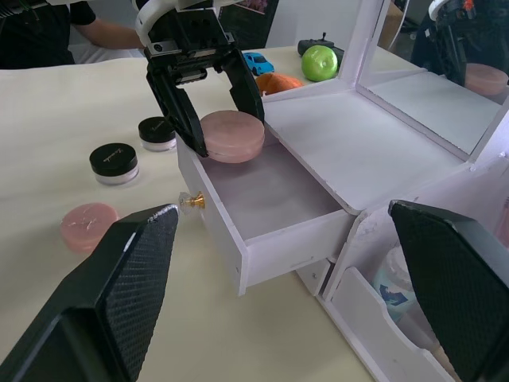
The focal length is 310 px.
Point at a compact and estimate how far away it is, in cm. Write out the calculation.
Location: (114, 161)
Edge pixels: (93, 170), (136, 157)
Size in pixels = sqrt((136 - 93)**2 + (170 - 157)**2) = 45 px
Real size ~ 5.0 cm
Distance = focal length * real size / size in pixels = 310 * 5.0 / 45 = 34.4 cm
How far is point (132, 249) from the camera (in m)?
0.067
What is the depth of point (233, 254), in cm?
19.8
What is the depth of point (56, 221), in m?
0.323
